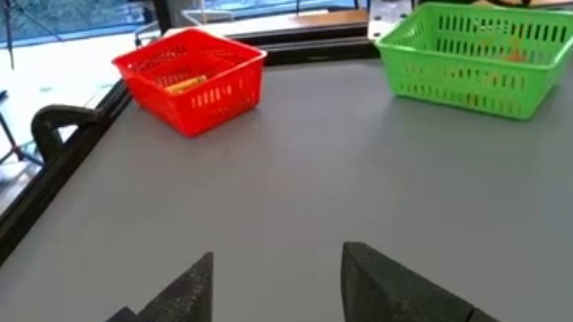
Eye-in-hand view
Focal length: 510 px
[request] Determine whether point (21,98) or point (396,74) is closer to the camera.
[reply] Point (396,74)
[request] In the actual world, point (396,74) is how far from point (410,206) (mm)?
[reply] About 168 millimeters
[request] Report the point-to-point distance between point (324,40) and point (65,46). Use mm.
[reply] About 3354 millimeters
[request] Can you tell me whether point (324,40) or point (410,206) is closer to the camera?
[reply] Point (410,206)
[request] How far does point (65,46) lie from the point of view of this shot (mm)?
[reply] About 3509 millimeters
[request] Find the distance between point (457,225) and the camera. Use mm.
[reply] About 362 millimeters
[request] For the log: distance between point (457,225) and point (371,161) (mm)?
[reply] About 98 millimeters
